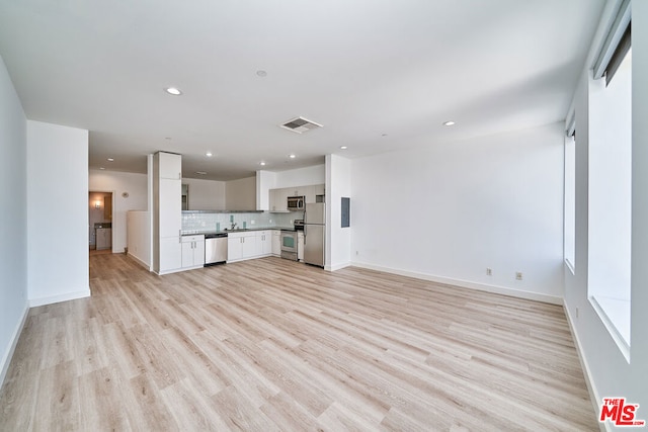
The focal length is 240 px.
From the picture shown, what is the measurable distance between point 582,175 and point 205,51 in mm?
3350

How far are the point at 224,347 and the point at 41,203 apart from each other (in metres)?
3.58

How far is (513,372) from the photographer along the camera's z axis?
2006mm

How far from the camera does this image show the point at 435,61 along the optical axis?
2.01 metres

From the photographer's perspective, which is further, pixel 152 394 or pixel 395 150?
pixel 395 150

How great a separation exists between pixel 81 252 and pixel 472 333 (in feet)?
18.4

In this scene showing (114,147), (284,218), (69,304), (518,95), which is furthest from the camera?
(284,218)

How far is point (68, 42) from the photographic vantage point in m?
1.78

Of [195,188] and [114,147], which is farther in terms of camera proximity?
[195,188]

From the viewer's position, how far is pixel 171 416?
61.9 inches

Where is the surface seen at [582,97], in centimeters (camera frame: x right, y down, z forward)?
(237, -108, 218)

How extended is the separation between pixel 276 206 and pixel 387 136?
432 cm

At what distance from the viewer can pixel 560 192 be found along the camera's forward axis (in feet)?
11.1

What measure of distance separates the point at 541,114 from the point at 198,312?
207 inches

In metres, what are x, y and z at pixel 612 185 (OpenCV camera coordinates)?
(2.30, -0.24, 1.91)

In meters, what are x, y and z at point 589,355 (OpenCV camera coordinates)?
(2.11, 1.11, 1.89)

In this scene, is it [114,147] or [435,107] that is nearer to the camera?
[435,107]

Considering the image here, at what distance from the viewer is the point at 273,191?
7.46m

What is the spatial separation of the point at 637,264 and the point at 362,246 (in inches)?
181

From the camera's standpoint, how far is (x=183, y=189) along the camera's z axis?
29.4ft

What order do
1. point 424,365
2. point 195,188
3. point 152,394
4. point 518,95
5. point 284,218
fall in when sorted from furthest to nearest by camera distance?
point 195,188, point 284,218, point 518,95, point 424,365, point 152,394

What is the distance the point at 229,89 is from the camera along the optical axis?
246cm

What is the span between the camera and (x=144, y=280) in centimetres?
460
